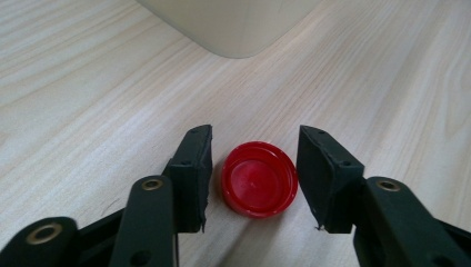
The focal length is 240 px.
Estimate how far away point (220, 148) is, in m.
0.121
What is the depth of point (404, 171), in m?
0.131
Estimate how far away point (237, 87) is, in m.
0.141
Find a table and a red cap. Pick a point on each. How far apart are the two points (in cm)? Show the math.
Table: pixel (83, 83), depth ≈ 12.7 cm
Red cap: pixel (258, 178), depth ≈ 11.3 cm
Offset in the image plane ≈ 10.2 cm
Depth offset = 12.7 - 11.3 = 1.4 cm
Straight-line distance = sqrt(offset in the image plane^2 + depth offset^2) = sqrt(10.2^2 + 1.4^2) = 10.3 cm
